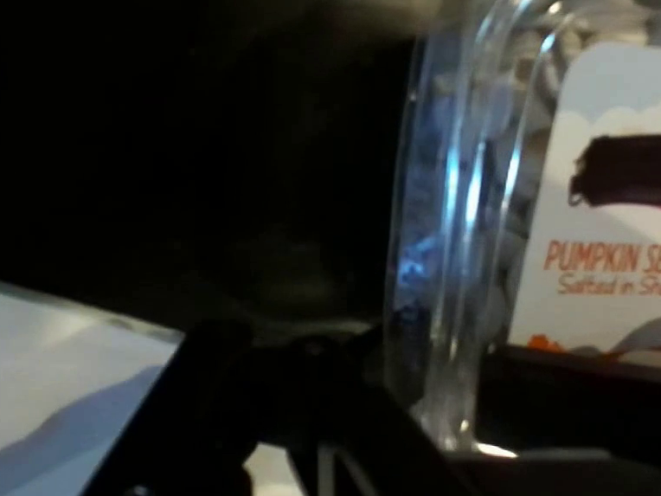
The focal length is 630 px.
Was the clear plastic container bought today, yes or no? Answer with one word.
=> Unknown
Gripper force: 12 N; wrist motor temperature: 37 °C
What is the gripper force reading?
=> 12 N
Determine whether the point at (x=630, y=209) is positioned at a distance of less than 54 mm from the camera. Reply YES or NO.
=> NO
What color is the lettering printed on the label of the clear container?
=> Orange or reddish-orange
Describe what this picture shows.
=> A blurry, dim close-up shows a clear plastic container of pumpkin seeds with a white label on the right, dark gripper parts at the bottom, and a pale surface at the lower left.
